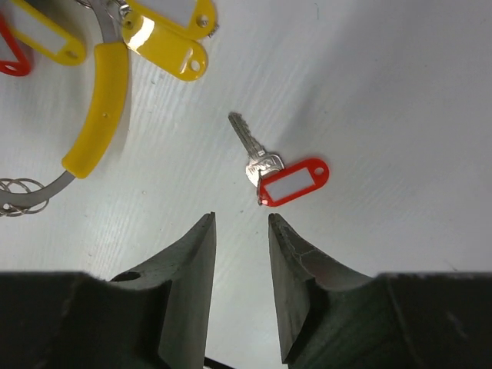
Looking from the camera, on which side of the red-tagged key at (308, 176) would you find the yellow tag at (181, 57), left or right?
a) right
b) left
b)
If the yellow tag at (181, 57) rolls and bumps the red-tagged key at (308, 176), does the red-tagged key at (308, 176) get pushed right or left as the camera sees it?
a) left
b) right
b)
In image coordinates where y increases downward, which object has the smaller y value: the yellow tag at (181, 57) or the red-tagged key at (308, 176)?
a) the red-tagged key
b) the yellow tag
b)
